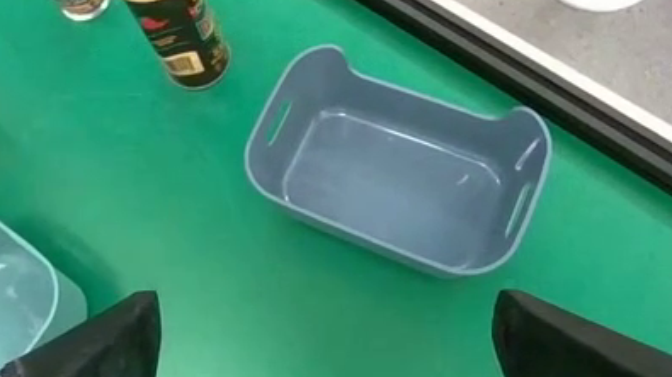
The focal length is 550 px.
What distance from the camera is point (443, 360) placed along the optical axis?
0.33m

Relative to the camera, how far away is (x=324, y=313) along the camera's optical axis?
340 mm

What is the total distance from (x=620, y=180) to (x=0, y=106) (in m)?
0.44

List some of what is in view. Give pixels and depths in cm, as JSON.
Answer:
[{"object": "grey bin", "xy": [402, 163], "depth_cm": 36.8}]

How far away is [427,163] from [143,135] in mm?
200

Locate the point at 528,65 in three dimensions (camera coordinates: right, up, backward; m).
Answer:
(0.125, 0.080, -0.381)

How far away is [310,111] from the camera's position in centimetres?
36.6

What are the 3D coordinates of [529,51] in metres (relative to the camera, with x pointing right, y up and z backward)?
(0.128, 0.091, -0.388)

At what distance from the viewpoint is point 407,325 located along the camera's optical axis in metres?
0.34

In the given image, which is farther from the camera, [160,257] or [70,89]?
[70,89]

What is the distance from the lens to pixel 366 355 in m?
0.33

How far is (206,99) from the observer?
15.72 inches

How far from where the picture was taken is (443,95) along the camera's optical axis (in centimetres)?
39.0

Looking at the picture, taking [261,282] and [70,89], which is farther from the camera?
[70,89]

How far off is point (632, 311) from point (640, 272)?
0.03 metres

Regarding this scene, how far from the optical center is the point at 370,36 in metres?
0.41

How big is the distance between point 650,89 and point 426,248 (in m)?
1.21

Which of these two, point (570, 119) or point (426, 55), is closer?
point (570, 119)
